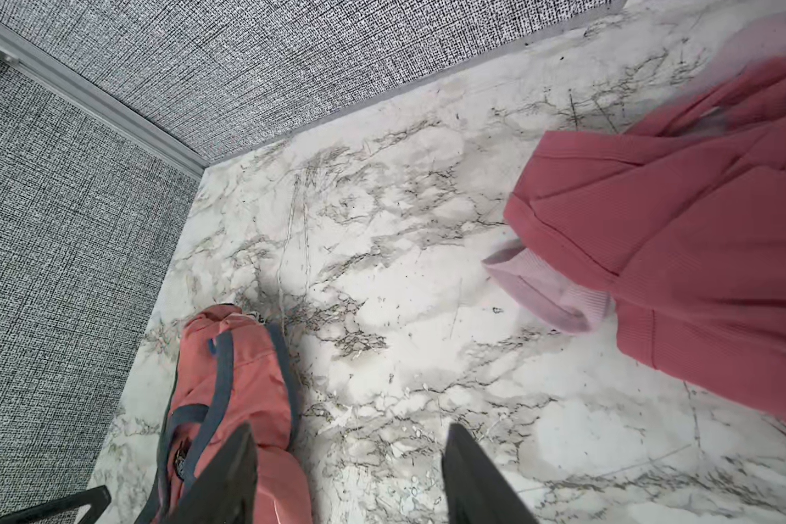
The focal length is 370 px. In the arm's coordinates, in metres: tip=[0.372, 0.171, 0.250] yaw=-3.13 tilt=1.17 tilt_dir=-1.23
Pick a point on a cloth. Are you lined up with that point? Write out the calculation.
Cloth: at (570, 306)
Where the gripper would land, going straight down: (555, 476)
Error right in the image ≈ 0.044 m
Error up in the image ≈ 0.094 m
Image right, in the arm's axes = (cos(yaw), sin(yaw)) = (cos(-3.13), sin(-3.13)) = (-1.000, -0.012)
Image up, in the arm's axes = (-sin(yaw), cos(yaw)) = (0.012, -1.000)
Move = error right × image right + error up × image up = 0.044 × (-1.000, -0.012) + 0.094 × (0.012, -1.000) = (-0.043, -0.095) m
New position = tip + move = (0.372, 0.171) + (-0.043, -0.095) = (0.329, 0.076) m
Distance to move = √((-0.043)² + (-0.095)²) = 0.104 m
Lined up (within 0.02 m)? 0.104 ≥ 0.02, so no
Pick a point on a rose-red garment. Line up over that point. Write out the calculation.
Rose-red garment: at (731, 232)
Where the gripper would land, going straight down: (555, 476)
Error right in the image ≈ 0.124 m
Error up in the image ≈ 0.089 m
Image right, in the arm's axes = (cos(yaw), sin(yaw)) = (cos(-3.13), sin(-3.13)) = (-1.000, -0.012)
Image up, in the arm's axes = (-sin(yaw), cos(yaw)) = (0.012, -1.000)
Move = error right × image right + error up × image up = 0.124 × (-1.000, -0.012) + 0.089 × (0.012, -1.000) = (-0.123, -0.090) m
New position = tip + move = (0.372, 0.171) + (-0.123, -0.090) = (0.249, 0.081) m
Distance to move = √((-0.123)² + (-0.090)²) = 0.152 m
Lined up before the move (within 0.02 m)? 0.152 ≥ 0.02, so no
